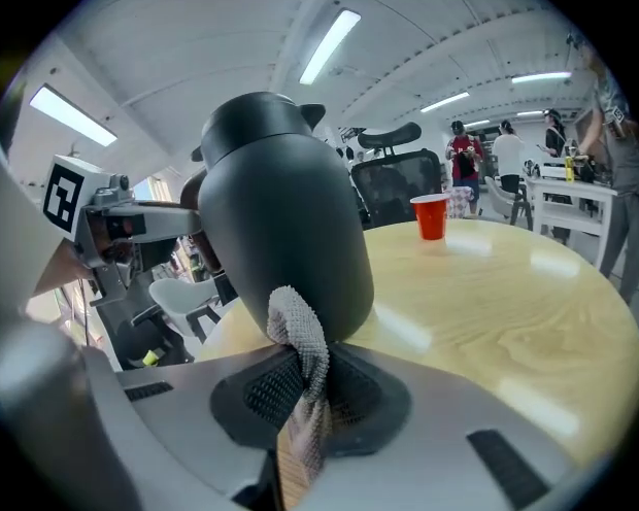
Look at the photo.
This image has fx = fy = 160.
From the camera, how far is the red cup at column 432, row 217 (meters)? Roughly is fine. Leave out the unit.
0.23

What is the distance between the camera and point column 339, row 141 (meters)? Roughly is fine. Leave out the unit.
3.11

How distant is point column 210, row 317 from the red cup at column 432, row 217 (meters)? Roughly is fine. Leave out the unit.
0.76

Guess how far point column 389, row 208 is from the lens. Give it in meters. Roughly is fine. Leave out the unit.
0.82

Distance of point column 330, row 126 from camera < 1.5m?
Nope

Point column 402, row 264 or point column 210, row 317: which one is farther away from the camera?
point column 210, row 317

Let me know how far beyond point column 177, row 307 point column 219, row 281 sits along the viewing direction. Give it in meters. Roughly is fine. Leave out the unit.
0.35

How far does point column 402, row 264 sit from point column 219, row 281 (meters)? Roughly is fine. Leave out the unit.
1.12

